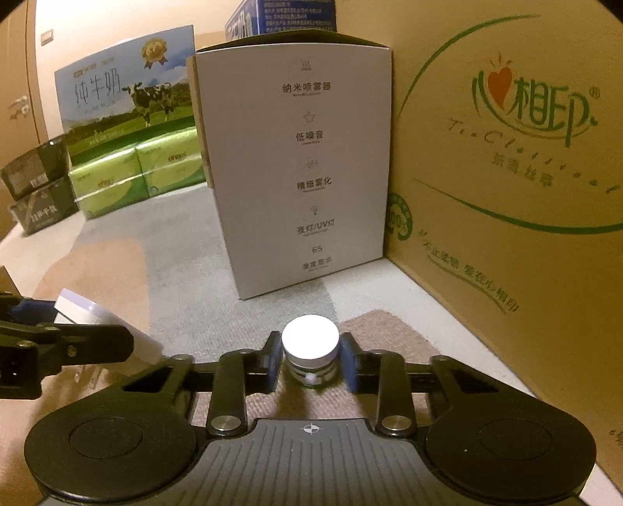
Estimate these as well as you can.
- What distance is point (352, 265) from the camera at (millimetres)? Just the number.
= 248
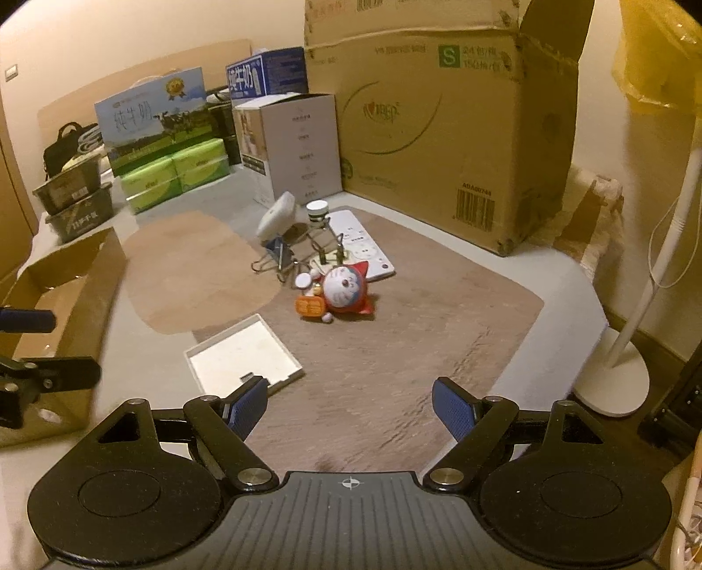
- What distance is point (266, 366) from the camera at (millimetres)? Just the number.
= 280
